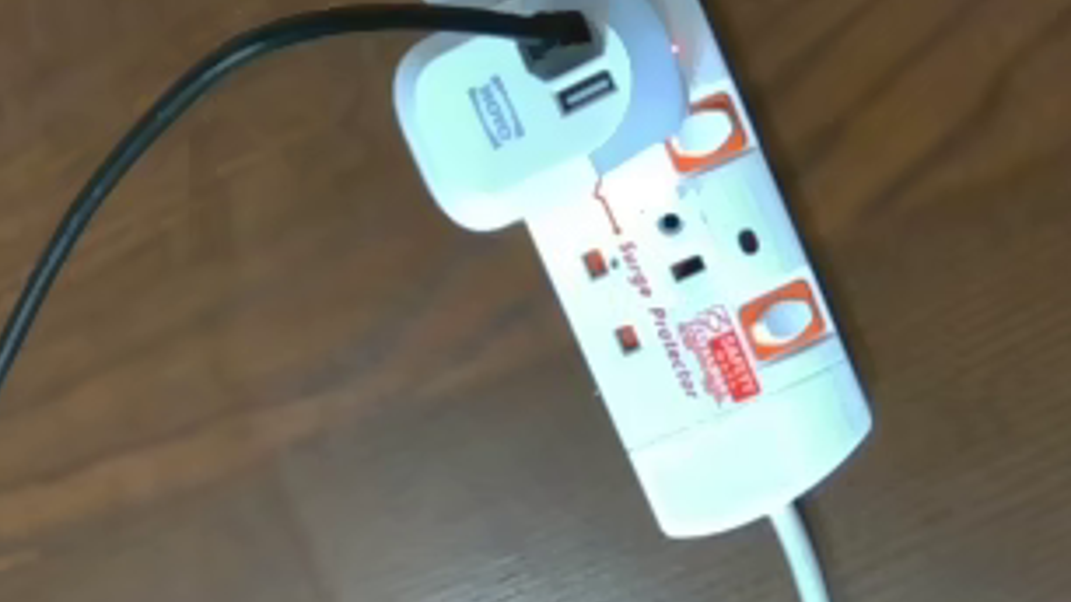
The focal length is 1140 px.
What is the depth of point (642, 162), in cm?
30.3
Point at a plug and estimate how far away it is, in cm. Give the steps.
Pixel: (533, 117)
Edges: (418, 158), (671, 46)
Apparent size = sqrt((671 - 418)^2 + (158 - 46)^2) = 277 px
Physical size ≈ 6.6 cm
Distance = focal length * physical size / apparent size = 1140 * 6.6 / 277 = 27.2 cm
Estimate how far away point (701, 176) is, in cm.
30.4
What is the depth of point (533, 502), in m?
0.352
